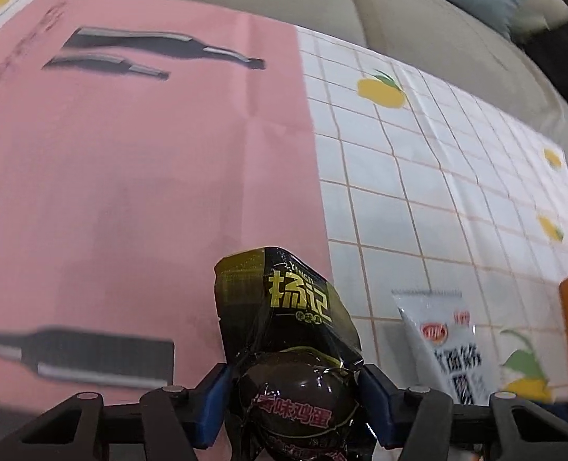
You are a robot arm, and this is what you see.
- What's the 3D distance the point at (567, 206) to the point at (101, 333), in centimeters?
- Around 52.8 cm.
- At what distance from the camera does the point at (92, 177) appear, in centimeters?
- The depth is 19.8 cm.
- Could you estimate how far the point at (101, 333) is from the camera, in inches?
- The camera is 6.0 in from the point at (101, 333).
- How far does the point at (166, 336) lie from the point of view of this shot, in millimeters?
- Approximately 163 mm.
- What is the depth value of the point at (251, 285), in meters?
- Roughly 0.156 m from the viewpoint.
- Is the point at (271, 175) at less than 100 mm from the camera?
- no
